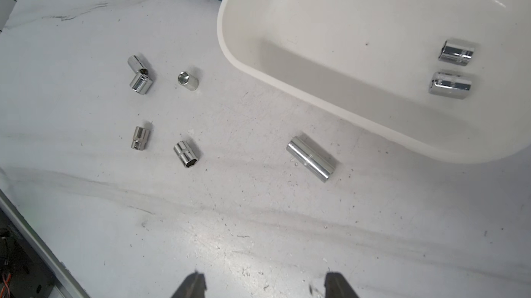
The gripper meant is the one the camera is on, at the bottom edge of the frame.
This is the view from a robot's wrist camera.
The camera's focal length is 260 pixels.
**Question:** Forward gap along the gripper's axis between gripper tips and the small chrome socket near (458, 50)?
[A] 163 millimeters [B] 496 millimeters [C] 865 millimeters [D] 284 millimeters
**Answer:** A

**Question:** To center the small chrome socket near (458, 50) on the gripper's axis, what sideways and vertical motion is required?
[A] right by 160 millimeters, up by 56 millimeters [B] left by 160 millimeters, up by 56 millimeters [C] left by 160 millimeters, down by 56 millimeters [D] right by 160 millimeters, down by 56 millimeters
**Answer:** A

